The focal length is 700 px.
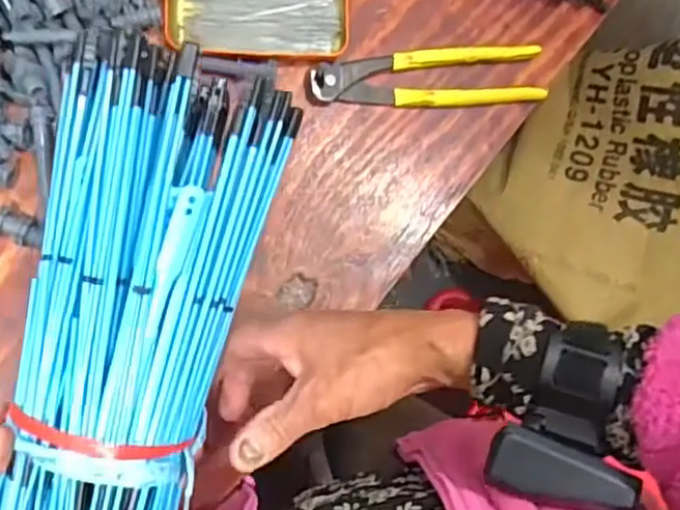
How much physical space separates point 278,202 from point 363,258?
85 mm

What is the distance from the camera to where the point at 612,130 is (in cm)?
115.2

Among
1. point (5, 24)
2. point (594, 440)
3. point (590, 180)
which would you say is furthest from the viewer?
point (590, 180)

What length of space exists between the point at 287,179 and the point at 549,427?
12.37 inches

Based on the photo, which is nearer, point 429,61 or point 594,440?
point 594,440

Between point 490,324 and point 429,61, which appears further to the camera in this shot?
point 429,61

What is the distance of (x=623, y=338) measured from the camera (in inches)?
13.46

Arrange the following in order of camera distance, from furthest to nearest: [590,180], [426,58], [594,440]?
[590,180], [426,58], [594,440]

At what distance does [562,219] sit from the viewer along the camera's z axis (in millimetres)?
1120

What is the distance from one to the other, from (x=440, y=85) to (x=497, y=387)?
33.6 centimetres

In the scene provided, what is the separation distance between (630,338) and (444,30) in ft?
1.251

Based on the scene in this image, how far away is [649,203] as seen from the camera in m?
1.114

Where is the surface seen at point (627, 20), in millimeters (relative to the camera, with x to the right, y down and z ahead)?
(493, -402, 1197)

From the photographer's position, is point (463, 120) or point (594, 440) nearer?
point (594, 440)

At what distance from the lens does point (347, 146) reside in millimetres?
597

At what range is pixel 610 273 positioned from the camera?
1.111 meters

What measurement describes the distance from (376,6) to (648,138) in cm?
67.4

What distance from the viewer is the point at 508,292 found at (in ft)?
4.646

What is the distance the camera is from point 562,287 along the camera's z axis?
3.631ft

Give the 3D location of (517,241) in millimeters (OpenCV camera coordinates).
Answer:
(294, -23, 1158)

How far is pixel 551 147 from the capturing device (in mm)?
1180

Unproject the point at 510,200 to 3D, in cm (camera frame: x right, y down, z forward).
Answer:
(28.8, -9.2, 118.3)
